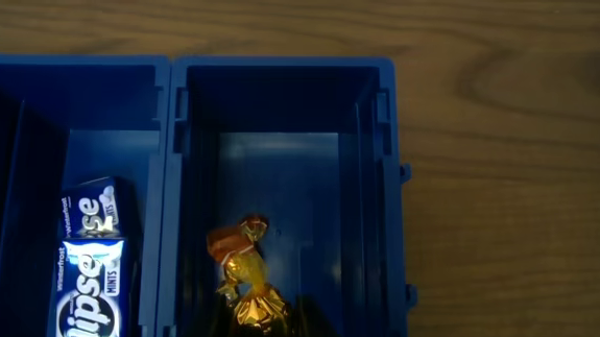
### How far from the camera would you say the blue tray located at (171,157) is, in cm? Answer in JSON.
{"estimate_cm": 14.6}

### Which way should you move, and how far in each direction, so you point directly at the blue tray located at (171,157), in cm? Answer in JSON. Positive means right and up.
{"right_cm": -4.3, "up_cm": 1.7}

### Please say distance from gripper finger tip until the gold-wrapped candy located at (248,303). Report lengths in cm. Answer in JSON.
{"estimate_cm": 1.4}

